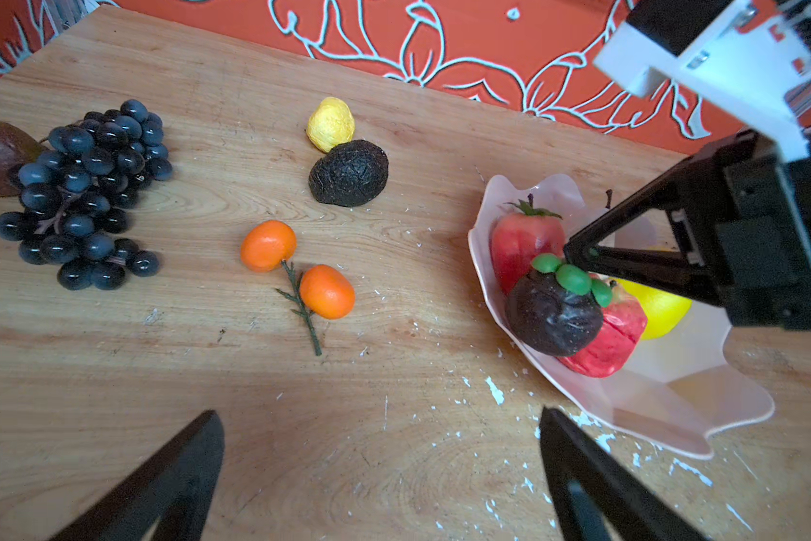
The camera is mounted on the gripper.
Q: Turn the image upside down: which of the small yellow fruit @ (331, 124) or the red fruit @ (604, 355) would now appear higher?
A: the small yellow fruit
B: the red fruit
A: B
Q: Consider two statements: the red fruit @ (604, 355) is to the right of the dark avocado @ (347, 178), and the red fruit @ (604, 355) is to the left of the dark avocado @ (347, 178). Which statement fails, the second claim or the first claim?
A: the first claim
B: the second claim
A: B
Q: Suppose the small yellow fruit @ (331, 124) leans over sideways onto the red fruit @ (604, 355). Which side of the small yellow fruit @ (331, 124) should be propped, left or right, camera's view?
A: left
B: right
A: B
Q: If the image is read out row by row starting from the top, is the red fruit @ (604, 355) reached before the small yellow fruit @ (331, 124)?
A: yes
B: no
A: B
